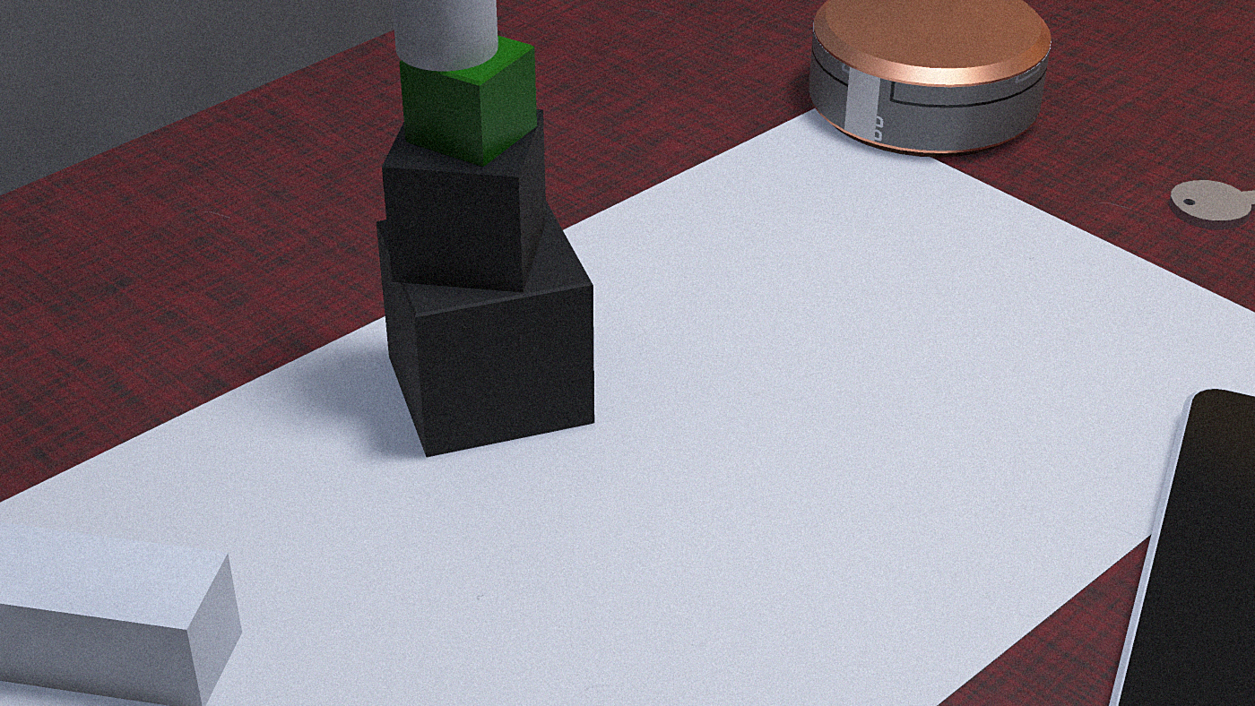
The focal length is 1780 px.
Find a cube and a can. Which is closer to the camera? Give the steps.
Cube: pixel (471, 105), depth: about 44.7 cm
Can: pixel (929, 73), depth: about 60.9 cm
Comparison: 44.7 < 60.9
Answer: cube
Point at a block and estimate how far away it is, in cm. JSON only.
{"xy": [494, 351], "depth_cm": 48.1}
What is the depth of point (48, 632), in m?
0.414
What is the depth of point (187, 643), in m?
0.408
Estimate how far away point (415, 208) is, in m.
0.463
